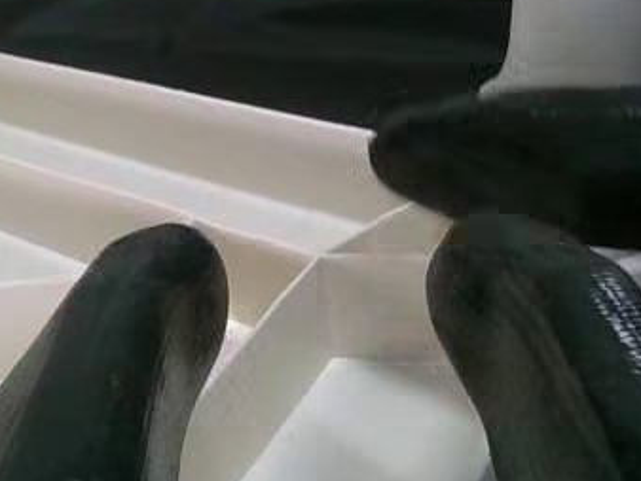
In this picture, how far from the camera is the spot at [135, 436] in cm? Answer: From the lens, the spot at [135, 436] is about 6.2 centimetres away.
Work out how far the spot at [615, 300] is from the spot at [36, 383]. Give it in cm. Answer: The real-world distance between the spot at [615, 300] and the spot at [36, 383] is approximately 5.1 centimetres.
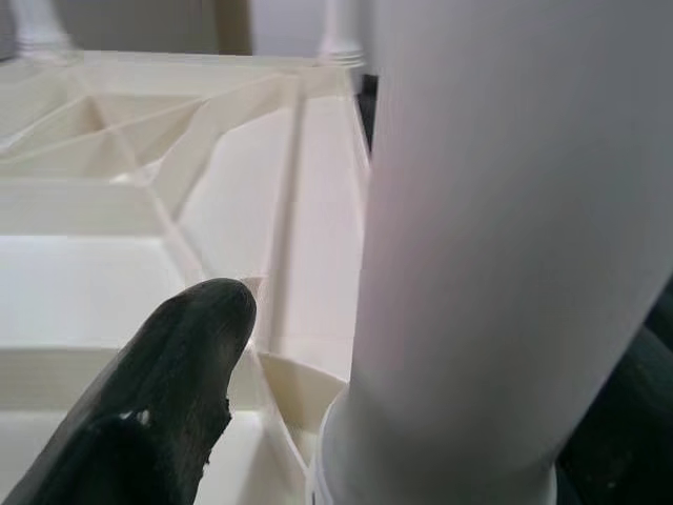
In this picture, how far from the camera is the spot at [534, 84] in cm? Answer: From the lens, the spot at [534, 84] is about 4.1 centimetres away.
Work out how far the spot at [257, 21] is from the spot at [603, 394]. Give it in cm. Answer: The real-world distance between the spot at [257, 21] and the spot at [603, 394] is approximately 60.8 centimetres.
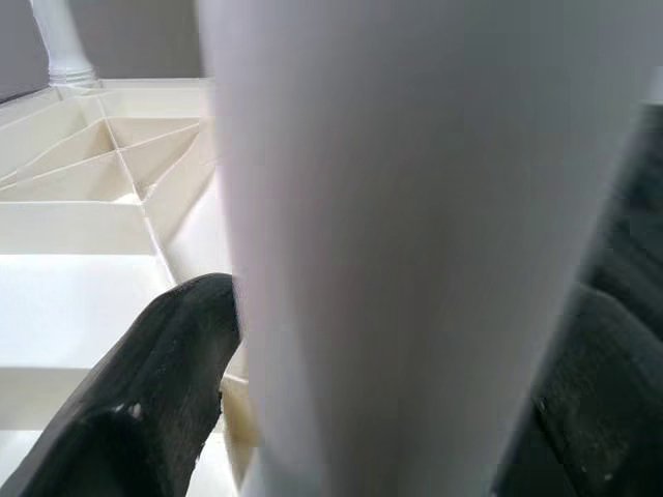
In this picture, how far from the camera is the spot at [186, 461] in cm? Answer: From the lens, the spot at [186, 461] is about 6.4 centimetres away.
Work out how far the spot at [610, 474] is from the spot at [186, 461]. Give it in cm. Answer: The real-world distance between the spot at [610, 474] and the spot at [186, 461] is approximately 6.3 centimetres.
